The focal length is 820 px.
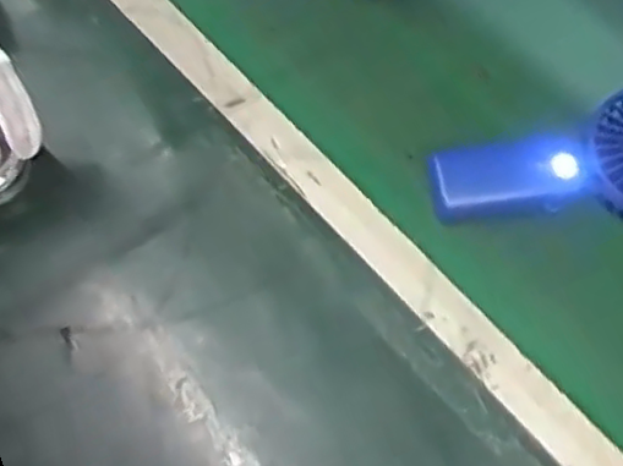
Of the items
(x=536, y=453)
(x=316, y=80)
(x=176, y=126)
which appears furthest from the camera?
(x=316, y=80)

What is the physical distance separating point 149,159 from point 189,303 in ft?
0.326

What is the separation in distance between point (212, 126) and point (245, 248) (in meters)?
0.085

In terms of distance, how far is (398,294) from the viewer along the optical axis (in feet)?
1.617

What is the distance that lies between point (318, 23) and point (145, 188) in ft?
0.612

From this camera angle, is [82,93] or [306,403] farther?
[82,93]

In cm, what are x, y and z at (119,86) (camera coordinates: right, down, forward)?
(-12.7, -9.7, 53.5)

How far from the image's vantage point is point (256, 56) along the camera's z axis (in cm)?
61.8

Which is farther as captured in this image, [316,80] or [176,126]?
[316,80]

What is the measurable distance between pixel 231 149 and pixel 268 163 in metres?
0.025

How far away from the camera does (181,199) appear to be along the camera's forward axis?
0.516 m

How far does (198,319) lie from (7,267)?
0.410 feet

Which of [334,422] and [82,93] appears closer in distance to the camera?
[334,422]

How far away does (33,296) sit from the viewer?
501 mm

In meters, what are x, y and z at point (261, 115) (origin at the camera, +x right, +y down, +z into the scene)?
(-0.033, -0.078, 0.537)

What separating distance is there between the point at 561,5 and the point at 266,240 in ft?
1.059

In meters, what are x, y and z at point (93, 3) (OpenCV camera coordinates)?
(-0.148, -0.156, 0.547)

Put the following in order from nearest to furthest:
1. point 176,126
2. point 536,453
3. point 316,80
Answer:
point 536,453
point 176,126
point 316,80

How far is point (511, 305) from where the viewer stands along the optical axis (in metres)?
0.575

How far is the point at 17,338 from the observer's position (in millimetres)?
492

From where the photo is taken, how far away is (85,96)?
0.535m

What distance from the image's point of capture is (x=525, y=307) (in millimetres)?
573

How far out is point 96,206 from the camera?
521 millimetres
